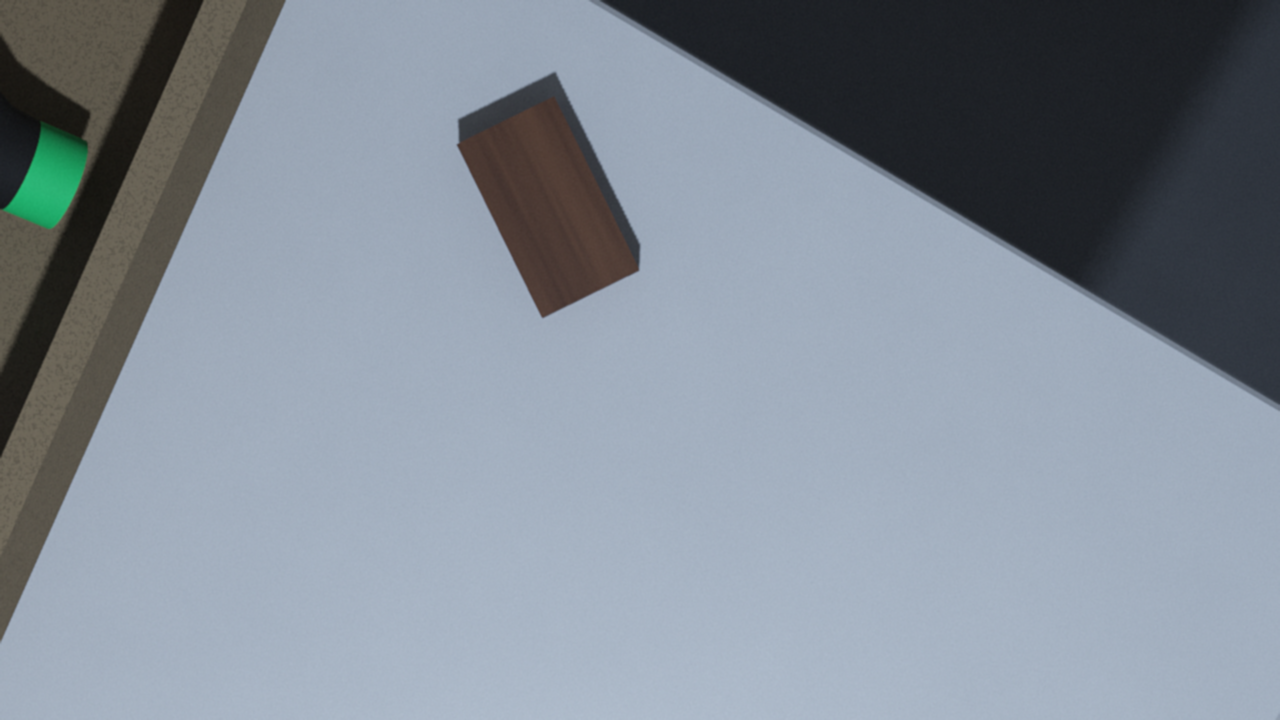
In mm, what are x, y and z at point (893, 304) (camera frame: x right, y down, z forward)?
(80, -18, 1080)

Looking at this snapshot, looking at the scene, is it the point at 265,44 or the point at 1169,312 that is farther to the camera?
the point at 1169,312

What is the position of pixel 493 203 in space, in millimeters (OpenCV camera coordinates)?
(-46, -49, 1062)

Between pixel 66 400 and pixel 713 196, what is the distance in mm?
216

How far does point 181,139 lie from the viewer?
1.005 m

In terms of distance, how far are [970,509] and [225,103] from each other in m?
0.266

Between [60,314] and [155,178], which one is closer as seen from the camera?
[155,178]

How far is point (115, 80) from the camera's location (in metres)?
1.077

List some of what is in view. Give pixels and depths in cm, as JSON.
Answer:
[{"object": "block", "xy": [548, 207], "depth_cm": 106.2}]

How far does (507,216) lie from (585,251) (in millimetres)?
27

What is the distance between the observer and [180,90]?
3.297 ft

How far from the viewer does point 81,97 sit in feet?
3.533

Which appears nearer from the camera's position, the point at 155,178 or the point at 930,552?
the point at 155,178

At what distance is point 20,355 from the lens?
107.7 cm

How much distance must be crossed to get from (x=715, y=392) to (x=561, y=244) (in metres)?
0.069

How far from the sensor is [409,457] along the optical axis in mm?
1080

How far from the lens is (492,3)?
1080 mm

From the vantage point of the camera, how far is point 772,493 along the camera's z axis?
1080 mm
